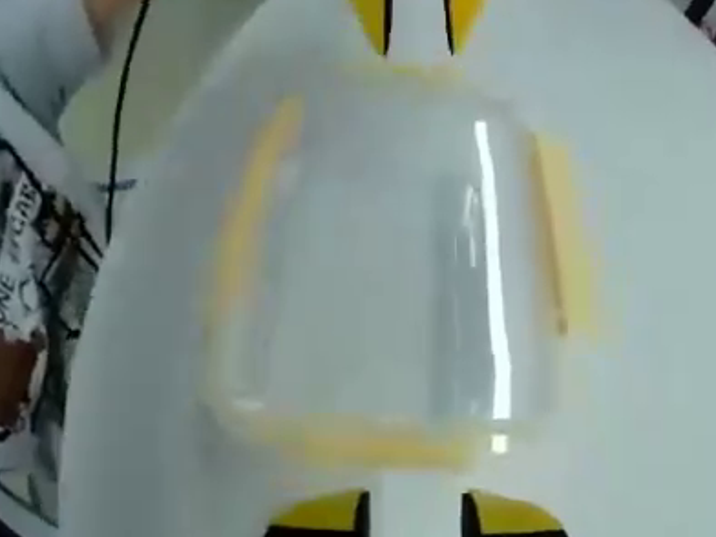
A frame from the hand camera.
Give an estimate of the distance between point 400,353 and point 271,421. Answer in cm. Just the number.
8.1

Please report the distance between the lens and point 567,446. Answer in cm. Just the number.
18.0

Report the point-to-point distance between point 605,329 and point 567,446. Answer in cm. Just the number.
8.6

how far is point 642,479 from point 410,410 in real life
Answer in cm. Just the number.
16.2

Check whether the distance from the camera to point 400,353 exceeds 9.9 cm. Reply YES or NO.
YES

